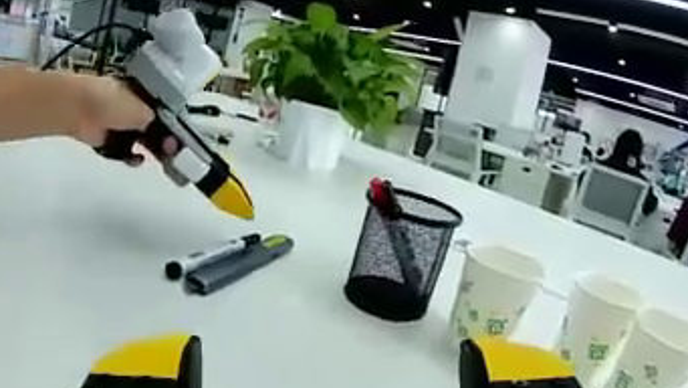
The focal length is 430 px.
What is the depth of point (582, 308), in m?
0.27
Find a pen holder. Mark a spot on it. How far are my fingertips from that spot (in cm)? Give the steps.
Where the fingertips would meet: at (351, 322), depth ≈ 12.8 cm
Pen holder: at (402, 247), depth ≈ 33.5 cm
Forward = object depth - fingertip depth = 33.5 - 12.8 = 20.7 cm
Right of the fingertips ≈ 5.9 cm
Down from the fingertips ≈ 2.5 cm
Straight-line distance = √(forward² + right² + down²) = √(20.7² + 5.9² + 2.5²) = 21.7 cm
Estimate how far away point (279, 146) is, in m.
0.90
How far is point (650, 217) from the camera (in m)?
2.17
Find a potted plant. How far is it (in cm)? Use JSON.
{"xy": [335, 79], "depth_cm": 79.0}
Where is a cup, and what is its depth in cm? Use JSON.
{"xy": [501, 281], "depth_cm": 28.5}
